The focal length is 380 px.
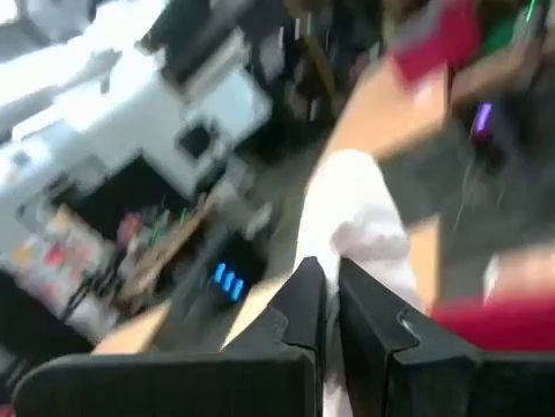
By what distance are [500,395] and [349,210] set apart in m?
0.084

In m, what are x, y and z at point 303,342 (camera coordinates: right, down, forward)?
(0.004, 0.022, 0.060)

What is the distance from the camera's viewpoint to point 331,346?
0.303 feet

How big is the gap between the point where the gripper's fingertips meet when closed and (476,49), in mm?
2241

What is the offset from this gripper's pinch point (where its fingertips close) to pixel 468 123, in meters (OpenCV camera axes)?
(1.110, -0.520, 2.040)

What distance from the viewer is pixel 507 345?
42.2 centimetres

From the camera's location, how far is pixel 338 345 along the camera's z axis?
9.2cm

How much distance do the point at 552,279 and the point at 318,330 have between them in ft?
2.569

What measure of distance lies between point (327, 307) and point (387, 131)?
1.919 m

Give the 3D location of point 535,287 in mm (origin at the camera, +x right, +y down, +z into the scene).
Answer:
(483, 148, 672)

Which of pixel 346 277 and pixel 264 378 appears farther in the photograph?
pixel 346 277

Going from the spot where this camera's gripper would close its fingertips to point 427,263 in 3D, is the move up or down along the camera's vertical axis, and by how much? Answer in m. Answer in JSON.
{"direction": "down", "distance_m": 0.125}

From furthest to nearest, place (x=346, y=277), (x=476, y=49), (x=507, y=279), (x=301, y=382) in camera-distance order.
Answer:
(x=476, y=49), (x=507, y=279), (x=346, y=277), (x=301, y=382)

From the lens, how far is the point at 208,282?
2907mm

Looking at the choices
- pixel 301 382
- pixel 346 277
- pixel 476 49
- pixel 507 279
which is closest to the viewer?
pixel 301 382

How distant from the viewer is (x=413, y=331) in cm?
6.3

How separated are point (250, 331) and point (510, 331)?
458 millimetres

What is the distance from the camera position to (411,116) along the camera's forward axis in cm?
182.3

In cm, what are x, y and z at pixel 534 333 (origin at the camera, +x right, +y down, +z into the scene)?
(28.4, 13.7, 39.6)

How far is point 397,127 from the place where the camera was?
1.824 m

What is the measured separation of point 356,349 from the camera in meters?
0.076

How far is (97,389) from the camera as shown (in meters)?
0.036

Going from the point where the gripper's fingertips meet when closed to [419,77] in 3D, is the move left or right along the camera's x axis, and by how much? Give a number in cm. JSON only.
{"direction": "right", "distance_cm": 76.3}

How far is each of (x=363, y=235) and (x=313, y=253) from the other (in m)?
0.019

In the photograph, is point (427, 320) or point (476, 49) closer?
point (427, 320)
